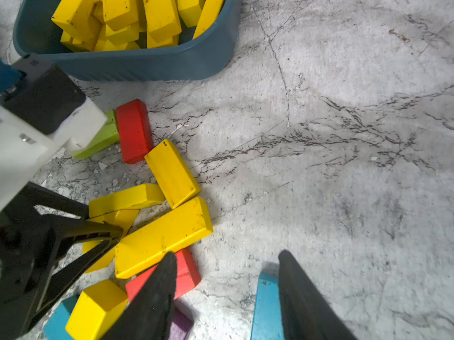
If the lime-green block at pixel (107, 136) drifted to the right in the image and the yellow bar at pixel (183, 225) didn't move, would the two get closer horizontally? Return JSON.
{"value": "yes"}

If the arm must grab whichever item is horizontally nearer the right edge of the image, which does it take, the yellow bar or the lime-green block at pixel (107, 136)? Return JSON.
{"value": "the yellow bar"}

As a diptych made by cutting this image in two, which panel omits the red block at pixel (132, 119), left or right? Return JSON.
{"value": "right"}

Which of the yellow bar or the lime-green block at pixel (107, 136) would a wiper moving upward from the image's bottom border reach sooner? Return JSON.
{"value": "the yellow bar"}

